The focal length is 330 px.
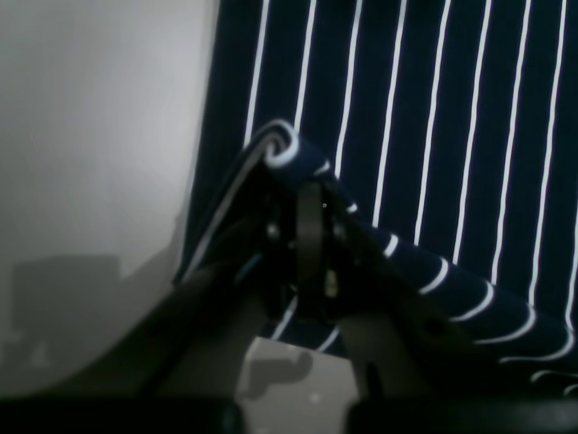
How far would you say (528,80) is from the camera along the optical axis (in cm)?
20.7

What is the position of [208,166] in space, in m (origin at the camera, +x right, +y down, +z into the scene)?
(-0.043, -0.027, 0.179)

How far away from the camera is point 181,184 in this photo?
17.9cm

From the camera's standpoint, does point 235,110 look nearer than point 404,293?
No

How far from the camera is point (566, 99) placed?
211 mm

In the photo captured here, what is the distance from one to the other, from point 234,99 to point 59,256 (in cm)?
12.3

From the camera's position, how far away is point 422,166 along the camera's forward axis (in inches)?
7.56

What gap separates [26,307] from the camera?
170 mm

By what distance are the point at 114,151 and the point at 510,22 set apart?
0.829 ft

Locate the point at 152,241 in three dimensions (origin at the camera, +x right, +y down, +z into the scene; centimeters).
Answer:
(-7.2, 1.3, 17.6)

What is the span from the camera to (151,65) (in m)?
0.182

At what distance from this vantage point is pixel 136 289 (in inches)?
6.86

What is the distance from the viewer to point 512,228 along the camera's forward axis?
0.201 meters

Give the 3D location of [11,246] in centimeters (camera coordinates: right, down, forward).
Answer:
(-14.3, 1.5, 17.2)

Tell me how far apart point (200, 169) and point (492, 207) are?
6.94 inches

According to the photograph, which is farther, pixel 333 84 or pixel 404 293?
pixel 333 84

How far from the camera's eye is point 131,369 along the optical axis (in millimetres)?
52

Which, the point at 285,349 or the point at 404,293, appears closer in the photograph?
the point at 404,293

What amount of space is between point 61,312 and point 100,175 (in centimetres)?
7.3

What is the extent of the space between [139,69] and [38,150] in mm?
68

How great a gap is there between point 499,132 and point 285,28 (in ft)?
0.474
